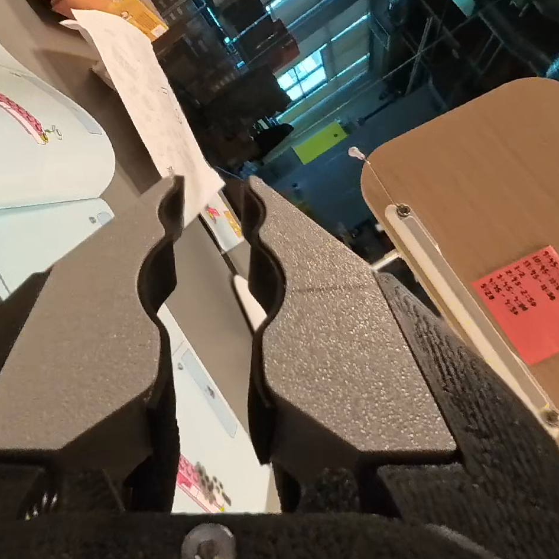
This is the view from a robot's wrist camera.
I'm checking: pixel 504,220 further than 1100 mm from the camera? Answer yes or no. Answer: no
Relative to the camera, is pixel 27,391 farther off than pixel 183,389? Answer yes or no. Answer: no
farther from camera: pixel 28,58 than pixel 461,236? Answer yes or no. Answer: no
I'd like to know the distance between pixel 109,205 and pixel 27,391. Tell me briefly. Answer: I'd say 243 mm.
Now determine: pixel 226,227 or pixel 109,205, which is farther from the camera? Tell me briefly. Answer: Pixel 226,227, it's more distant.
